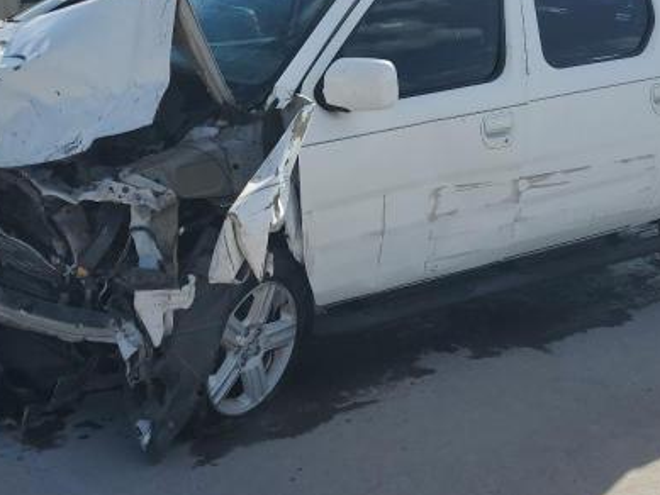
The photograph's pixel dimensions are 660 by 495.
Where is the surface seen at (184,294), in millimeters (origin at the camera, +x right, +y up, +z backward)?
(-538, -171, -3166)

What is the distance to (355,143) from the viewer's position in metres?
3.61

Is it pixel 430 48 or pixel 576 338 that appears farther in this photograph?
pixel 576 338

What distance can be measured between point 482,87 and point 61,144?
75.9 inches

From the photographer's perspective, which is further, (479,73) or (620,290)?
(620,290)

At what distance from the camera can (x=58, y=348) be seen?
145 inches

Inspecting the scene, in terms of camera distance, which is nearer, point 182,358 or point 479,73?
point 182,358

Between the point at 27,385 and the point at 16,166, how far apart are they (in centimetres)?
113

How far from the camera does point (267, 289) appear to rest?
12.2 feet

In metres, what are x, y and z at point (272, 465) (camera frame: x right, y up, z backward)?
(-0.23, -0.88, -3.49)

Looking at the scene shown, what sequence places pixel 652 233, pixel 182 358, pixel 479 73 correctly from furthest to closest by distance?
pixel 652 233 > pixel 479 73 > pixel 182 358

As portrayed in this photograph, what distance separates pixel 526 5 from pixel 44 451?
2996 mm

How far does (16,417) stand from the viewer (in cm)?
374

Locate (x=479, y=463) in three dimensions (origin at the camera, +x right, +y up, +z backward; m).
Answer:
(0.61, -0.88, -3.51)

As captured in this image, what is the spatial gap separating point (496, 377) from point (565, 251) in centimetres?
96

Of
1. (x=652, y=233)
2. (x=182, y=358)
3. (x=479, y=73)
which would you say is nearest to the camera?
(x=182, y=358)

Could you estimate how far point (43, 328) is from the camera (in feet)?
11.0

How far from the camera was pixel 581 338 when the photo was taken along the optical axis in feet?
15.3

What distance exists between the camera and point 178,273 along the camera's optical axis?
10.9 ft

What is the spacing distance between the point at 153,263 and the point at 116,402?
111 centimetres

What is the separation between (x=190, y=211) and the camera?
3420 mm

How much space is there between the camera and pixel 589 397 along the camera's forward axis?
4.04 m

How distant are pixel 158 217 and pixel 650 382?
2.54m
